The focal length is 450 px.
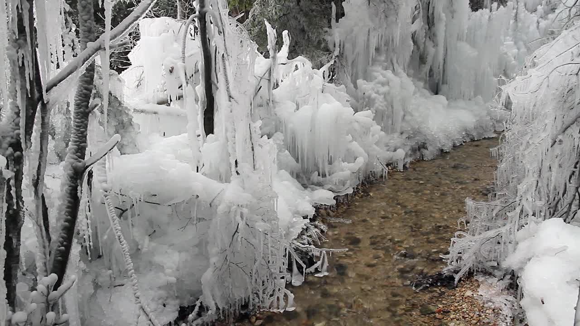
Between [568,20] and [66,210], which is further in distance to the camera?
[568,20]

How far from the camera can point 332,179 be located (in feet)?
21.1

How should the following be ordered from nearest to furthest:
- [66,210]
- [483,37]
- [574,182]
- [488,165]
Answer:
[66,210] < [574,182] < [488,165] < [483,37]

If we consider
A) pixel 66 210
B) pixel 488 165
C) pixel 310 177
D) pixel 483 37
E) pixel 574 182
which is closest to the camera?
pixel 66 210

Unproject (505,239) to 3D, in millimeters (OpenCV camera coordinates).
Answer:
(1889, 669, 3926)

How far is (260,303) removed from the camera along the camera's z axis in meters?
3.90

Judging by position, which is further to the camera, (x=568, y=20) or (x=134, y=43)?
(x=134, y=43)

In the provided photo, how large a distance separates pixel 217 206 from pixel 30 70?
193 cm

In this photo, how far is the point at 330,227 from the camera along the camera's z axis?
5.68 m

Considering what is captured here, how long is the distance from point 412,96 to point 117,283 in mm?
7429

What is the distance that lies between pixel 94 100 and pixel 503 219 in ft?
13.1

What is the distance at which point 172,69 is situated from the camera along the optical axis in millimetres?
5641

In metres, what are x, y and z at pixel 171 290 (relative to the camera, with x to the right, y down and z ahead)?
(-0.97, 1.04, 3.64)

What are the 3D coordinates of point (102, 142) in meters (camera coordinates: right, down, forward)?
(-1.40, -0.15, 3.33)

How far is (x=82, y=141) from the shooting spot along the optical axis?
2.40 meters

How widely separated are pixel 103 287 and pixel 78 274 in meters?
0.34

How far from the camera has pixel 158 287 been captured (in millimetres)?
3527

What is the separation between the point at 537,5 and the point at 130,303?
14.4m

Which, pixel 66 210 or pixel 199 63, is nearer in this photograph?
pixel 66 210

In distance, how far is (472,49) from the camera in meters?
10.2

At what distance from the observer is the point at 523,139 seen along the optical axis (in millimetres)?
3768

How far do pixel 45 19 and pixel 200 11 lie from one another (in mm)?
2037

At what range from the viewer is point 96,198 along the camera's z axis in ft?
11.3
